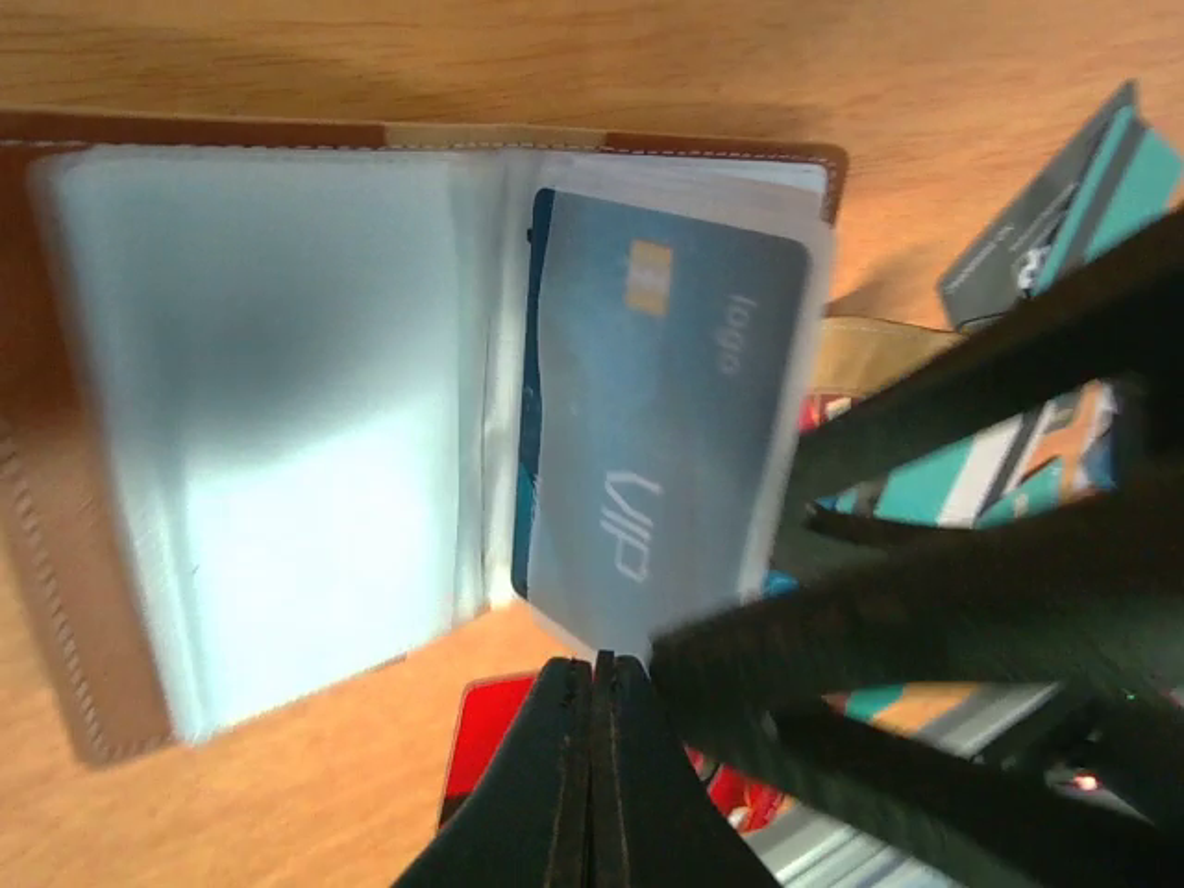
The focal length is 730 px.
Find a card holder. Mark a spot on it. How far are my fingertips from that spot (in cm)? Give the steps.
Where the fingertips would meet: at (590, 695), depth ≈ 9.5 cm
Card holder: at (261, 383), depth ≈ 10.7 cm
Forward = object depth − fingertip depth = 10.7 − 9.5 = 1.2 cm
Right of the fingertips ≈ -4.9 cm
Down from the fingertips ≈ -4.2 cm
Distance = √(forward² + right² + down²) = √(1.2² + (-4.9)² + (-4.2)²) = 6.6 cm
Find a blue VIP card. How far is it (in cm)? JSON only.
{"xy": [685, 407], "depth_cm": 11.1}
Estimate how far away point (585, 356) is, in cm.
12.5
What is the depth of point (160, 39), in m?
0.10
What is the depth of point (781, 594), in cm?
8.1
